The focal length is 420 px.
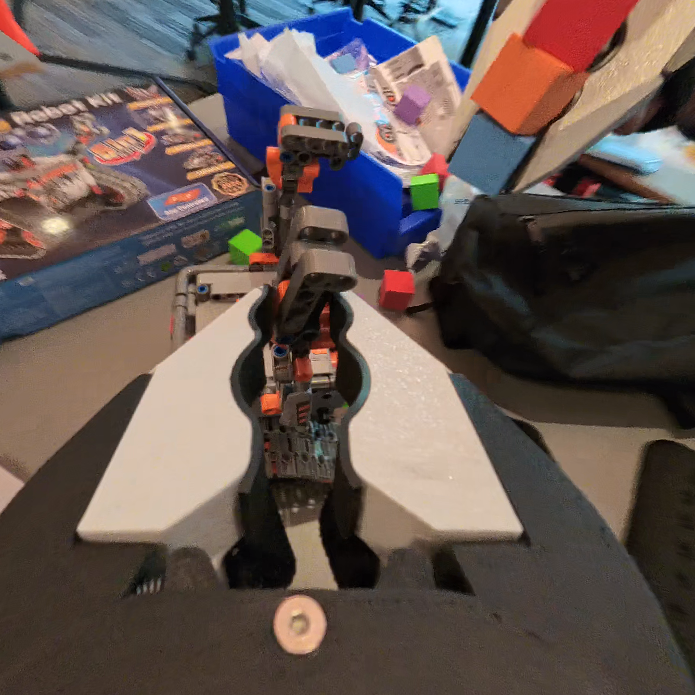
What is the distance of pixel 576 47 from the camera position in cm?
15.3

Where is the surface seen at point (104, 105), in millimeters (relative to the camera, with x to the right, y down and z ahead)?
(-254, -252, 398)

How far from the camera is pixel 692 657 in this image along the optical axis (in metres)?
0.278

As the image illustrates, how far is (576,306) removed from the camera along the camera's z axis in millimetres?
381

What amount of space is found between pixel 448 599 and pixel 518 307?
304mm

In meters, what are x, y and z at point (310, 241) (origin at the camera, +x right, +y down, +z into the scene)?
(-0.012, -0.032, 0.121)

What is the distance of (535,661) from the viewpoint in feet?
0.164

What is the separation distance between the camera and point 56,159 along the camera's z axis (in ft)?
1.121

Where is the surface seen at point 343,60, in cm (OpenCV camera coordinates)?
(-1.0, -34.1, 48.4)

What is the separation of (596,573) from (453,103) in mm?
513

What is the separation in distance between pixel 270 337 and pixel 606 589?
0.097 metres

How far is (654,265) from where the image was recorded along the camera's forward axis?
39.5 centimetres

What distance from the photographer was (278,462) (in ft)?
0.745

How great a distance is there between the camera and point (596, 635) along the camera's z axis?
0.057 meters

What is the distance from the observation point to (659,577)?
303 millimetres
